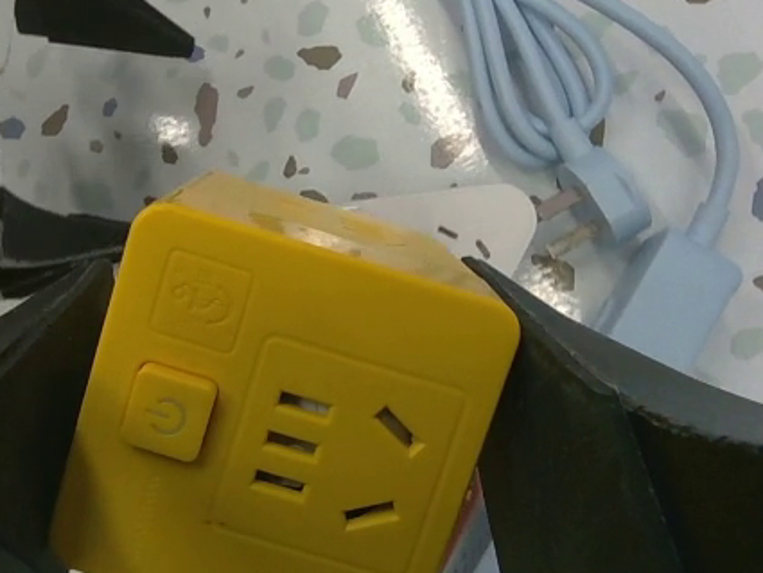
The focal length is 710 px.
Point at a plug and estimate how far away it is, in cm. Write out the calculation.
Location: (604, 194)
Edges: (539, 217), (638, 186)
Apparent size = sqrt((638 - 539)**2 + (217 - 186)**2) = 104 px
Real size ~ 3.7 cm
Distance from the camera = focal length * real size / apparent size = 710 * 3.7 / 104 = 25.3 cm
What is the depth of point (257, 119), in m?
0.329
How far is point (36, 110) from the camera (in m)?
0.362
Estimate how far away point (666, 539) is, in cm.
6.4
